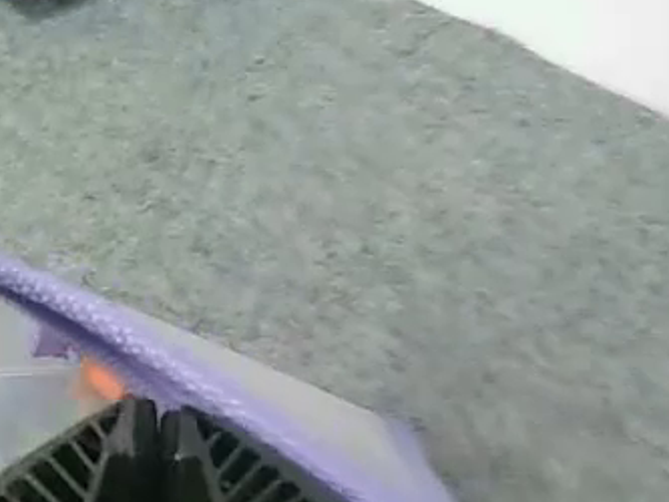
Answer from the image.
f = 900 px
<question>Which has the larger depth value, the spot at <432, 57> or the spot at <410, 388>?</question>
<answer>I think the spot at <432, 57>.</answer>
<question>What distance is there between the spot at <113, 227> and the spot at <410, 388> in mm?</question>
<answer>It comes to 146 millimetres.</answer>
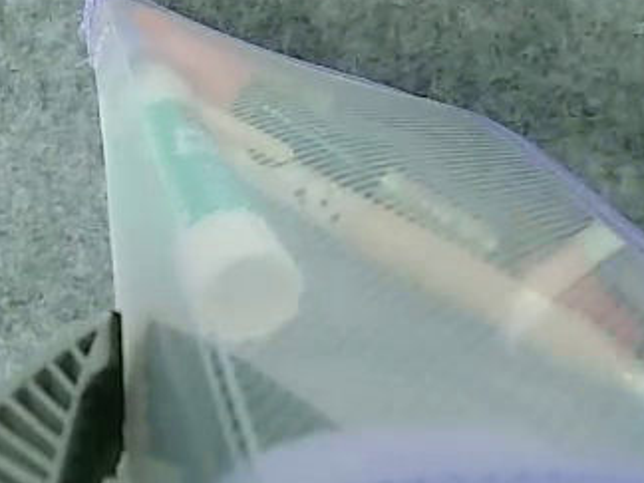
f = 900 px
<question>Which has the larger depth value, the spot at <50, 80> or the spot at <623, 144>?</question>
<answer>I think the spot at <623, 144>.</answer>
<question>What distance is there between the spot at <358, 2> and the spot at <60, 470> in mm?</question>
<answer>It comes to 214 millimetres.</answer>
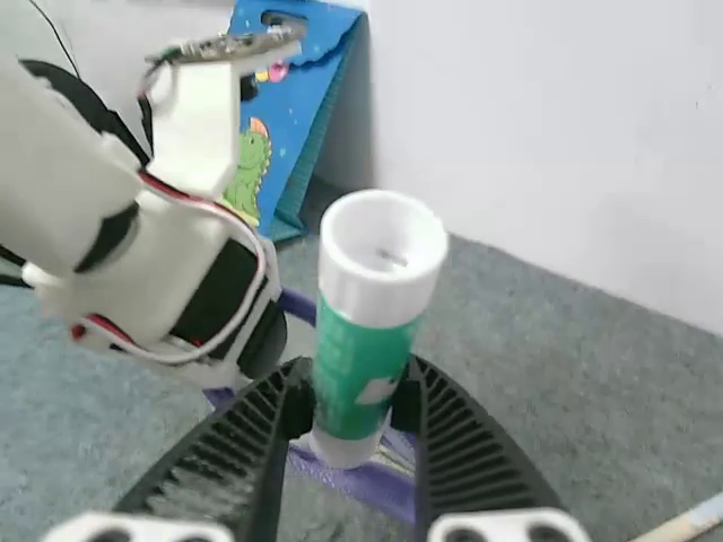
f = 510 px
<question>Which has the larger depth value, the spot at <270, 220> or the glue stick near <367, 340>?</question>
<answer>I think the spot at <270, 220>.</answer>
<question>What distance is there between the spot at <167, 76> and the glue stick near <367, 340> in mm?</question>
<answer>It comes to 125 millimetres.</answer>
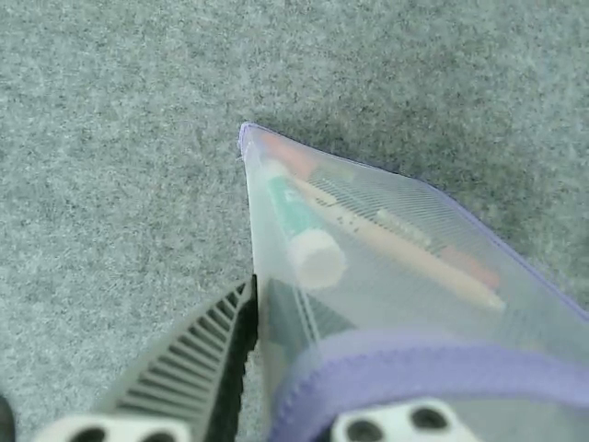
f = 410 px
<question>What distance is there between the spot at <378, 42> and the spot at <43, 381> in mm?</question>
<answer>It comes to 312 millimetres.</answer>
